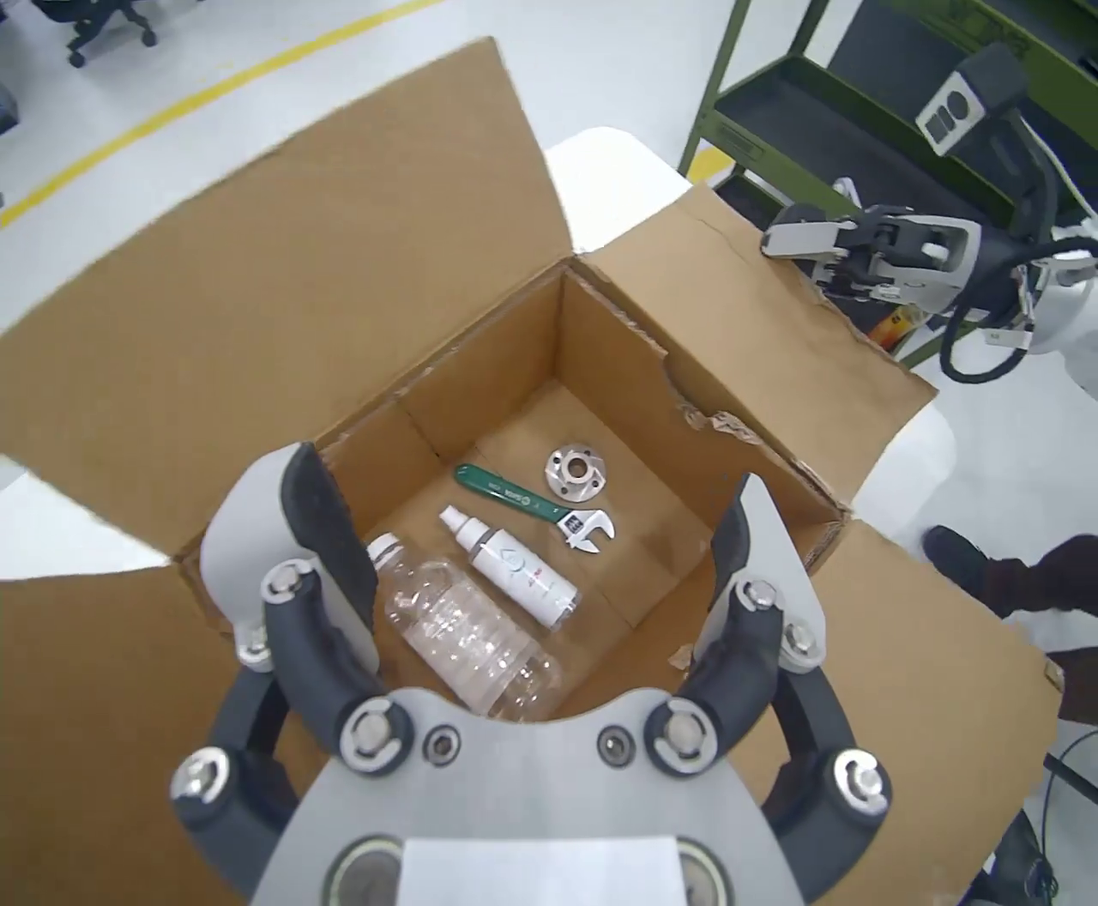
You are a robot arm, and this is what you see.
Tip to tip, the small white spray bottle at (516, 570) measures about 139 mm.
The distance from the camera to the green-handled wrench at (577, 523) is 372 mm.
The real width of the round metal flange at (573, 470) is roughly 57 mm.
